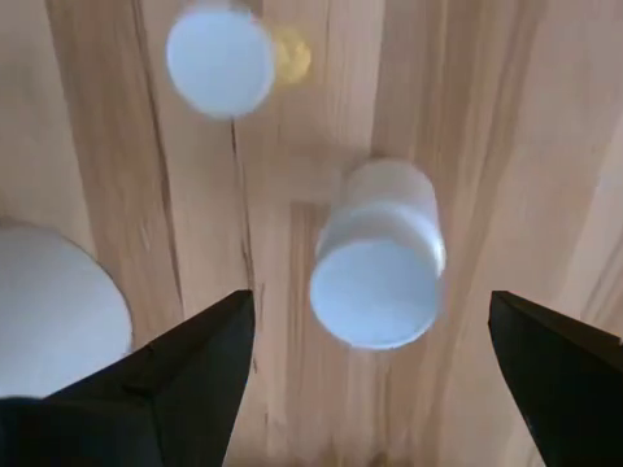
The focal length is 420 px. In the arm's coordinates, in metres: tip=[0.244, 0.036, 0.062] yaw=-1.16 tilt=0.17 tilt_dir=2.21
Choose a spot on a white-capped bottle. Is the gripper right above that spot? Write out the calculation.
White-capped bottle: pixel (378, 254)
Spot straight below the gripper: (378, 302)
Gap right in the image ~ -0.001 m
Gap up in the image ~ 0.013 m
Image right, in the arm's axes = (cos(yaw), sin(yaw)) = (cos(-1.16), sin(-1.16)) = (0.399, -0.917)
Image up, in the arm's axes = (-sin(yaw), cos(yaw)) = (0.917, 0.399)
Move = gap right * image right + gap up * image up = -0.001 * (0.399, -0.917) + 0.013 * (0.917, 0.399) = (0.012, 0.006) m
New position = tip + move = (0.244, 0.036) + (0.012, 0.006) = (0.256, 0.042) m
Length of the move = sqrt(0.012**2 + 0.006**2) = 0.013 m
Lined up (within 0.02 m)? 0.013 < 0.02, so yes
